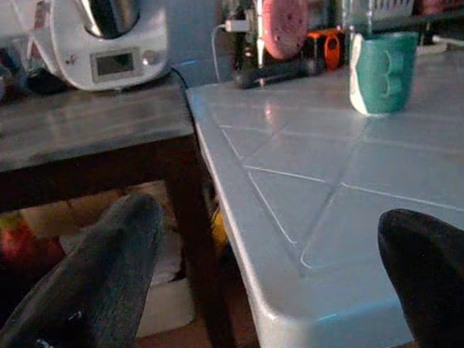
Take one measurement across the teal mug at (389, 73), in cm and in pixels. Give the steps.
Physical size: about 7.7 cm
Opposite edges: (350, 73), (413, 73)
Apparent size = 413 - 350 = 63 px
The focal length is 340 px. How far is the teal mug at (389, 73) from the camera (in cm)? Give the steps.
Depth = focal length * physical size / apparent size = 340 * 7.7 / 63 = 41.6 cm
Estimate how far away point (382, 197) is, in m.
0.269
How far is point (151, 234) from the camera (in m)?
0.093
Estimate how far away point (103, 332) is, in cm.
6.4
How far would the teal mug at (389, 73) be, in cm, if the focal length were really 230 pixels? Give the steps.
Depth = focal length * physical size / apparent size = 230 * 7.7 / 63 = 28.1 cm
